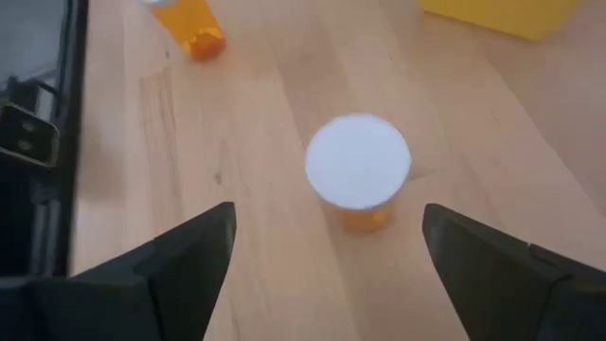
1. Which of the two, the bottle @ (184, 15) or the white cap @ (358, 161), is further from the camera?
bottle
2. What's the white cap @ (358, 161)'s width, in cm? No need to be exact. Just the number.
5
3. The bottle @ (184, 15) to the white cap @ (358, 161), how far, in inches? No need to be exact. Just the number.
7
